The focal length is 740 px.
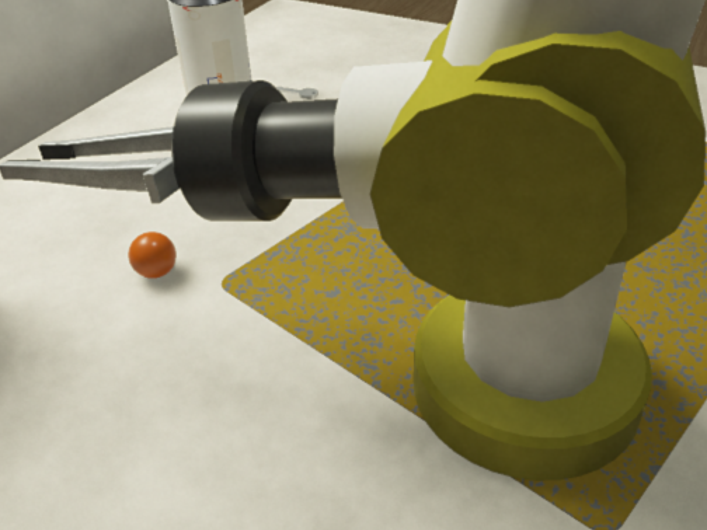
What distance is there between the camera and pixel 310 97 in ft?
2.484

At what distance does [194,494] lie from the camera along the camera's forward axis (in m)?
0.400

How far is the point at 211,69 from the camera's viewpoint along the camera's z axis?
683 mm

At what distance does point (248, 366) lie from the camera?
0.471 m

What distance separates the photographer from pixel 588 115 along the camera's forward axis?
0.883ft

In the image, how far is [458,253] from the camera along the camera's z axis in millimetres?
313

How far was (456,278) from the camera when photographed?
0.322 meters

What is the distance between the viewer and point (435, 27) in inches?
35.40

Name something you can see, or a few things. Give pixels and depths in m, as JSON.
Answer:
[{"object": "ball", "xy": [152, 254], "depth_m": 0.520}, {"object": "can", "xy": [209, 31], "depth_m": 0.660}]
